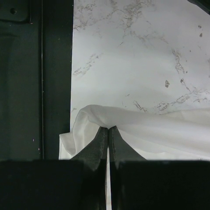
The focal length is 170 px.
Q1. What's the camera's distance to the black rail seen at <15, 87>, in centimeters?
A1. 21 cm

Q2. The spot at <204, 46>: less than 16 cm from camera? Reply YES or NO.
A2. NO

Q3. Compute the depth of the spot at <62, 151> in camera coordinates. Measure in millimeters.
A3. 241 mm

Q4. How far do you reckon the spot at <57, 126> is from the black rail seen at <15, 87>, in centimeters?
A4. 7 cm

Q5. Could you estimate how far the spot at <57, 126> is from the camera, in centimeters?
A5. 24 cm

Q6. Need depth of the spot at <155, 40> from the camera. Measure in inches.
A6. 9 in

